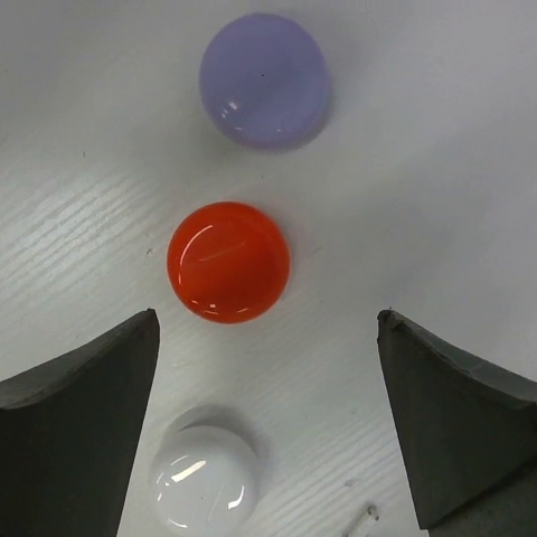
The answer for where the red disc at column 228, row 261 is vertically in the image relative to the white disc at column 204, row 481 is up.
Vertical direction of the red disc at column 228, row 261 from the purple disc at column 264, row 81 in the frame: down
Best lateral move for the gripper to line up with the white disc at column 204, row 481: left.
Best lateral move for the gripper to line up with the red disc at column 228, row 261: left.
